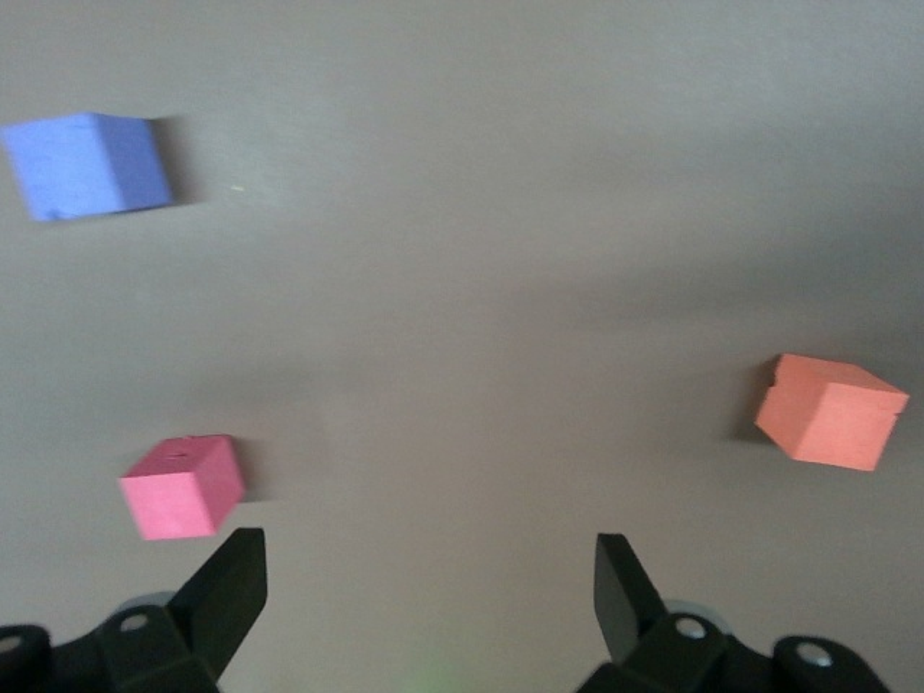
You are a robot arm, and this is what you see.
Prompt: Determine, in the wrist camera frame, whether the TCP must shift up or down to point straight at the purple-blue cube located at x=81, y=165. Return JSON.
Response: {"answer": "up"}

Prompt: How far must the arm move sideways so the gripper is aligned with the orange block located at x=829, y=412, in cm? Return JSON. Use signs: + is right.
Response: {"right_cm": 26}

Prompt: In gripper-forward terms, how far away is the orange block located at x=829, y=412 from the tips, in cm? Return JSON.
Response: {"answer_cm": 22}

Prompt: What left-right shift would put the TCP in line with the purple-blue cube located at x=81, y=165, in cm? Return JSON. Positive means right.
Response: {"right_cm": -23}

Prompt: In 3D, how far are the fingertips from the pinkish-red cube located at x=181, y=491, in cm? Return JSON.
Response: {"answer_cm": 34}

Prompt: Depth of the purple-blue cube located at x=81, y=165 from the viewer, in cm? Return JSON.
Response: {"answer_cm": 35}

